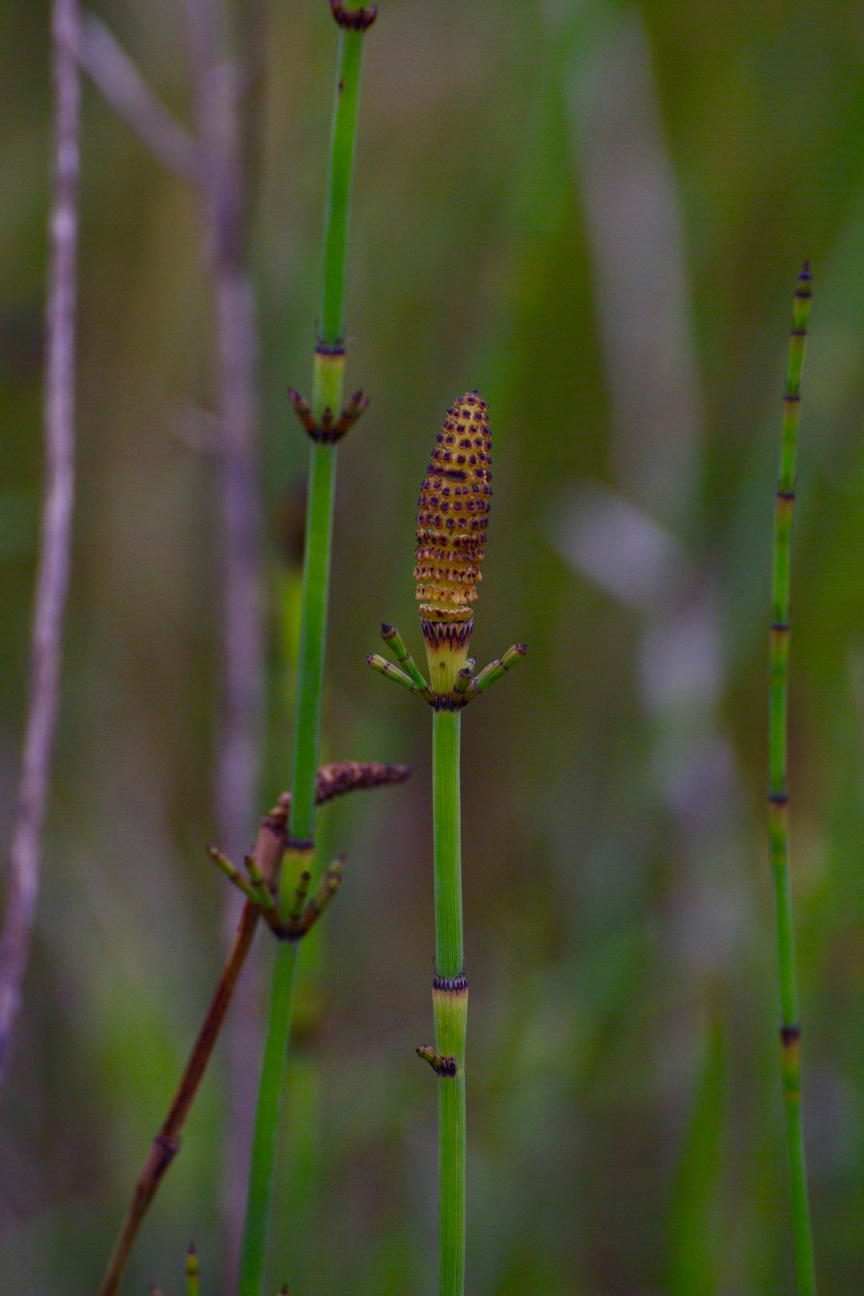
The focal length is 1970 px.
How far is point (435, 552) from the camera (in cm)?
20.1
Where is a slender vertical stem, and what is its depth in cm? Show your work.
Position in the image: (449, 844)
Edge pixels: (443, 709), (449, 976)
Apparent size = √((449 − 443)² + (976 − 709)²) = 267 px
Physical size ≈ 2.7 cm
Distance = focal length × physical size / apparent size = 1970 × 2.7 / 267 = 19.9 cm
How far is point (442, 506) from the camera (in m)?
0.199
